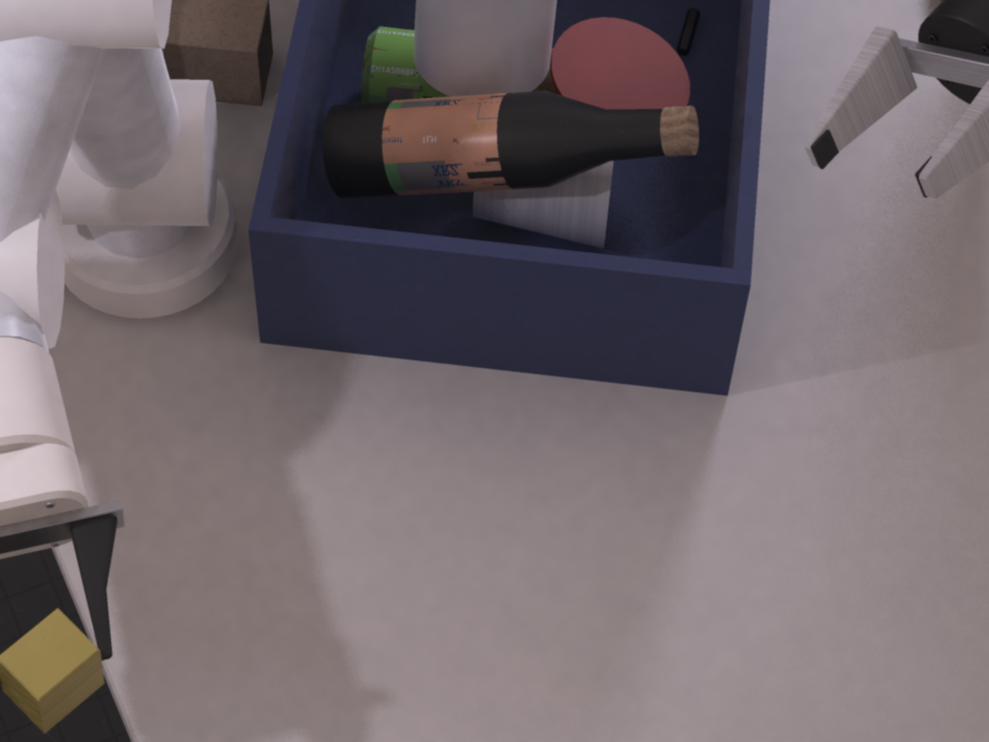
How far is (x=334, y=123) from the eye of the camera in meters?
1.425

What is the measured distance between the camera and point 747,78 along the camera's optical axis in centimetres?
142.6

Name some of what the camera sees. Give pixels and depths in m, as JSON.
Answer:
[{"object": "block", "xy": [51, 670], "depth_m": 1.103}, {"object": "bottle", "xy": [489, 142], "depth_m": 1.389}]

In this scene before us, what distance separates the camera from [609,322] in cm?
138.6

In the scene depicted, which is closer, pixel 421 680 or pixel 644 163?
pixel 421 680

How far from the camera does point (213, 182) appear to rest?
1.425 meters

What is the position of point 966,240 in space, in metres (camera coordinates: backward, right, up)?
(-1.511, 0.314, 0.087)

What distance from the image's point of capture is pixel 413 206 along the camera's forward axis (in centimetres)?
151.0

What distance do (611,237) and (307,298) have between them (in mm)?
221

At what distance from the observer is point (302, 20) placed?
1443 millimetres

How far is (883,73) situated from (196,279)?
480 mm

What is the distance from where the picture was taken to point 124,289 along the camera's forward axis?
1431 millimetres

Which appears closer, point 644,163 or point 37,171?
point 37,171

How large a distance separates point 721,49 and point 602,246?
0.700 feet

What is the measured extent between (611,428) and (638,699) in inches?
7.33

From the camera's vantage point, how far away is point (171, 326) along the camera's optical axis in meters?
1.456

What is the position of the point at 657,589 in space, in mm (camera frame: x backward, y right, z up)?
(-1360, 98, -131)

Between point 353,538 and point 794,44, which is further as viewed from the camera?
point 794,44
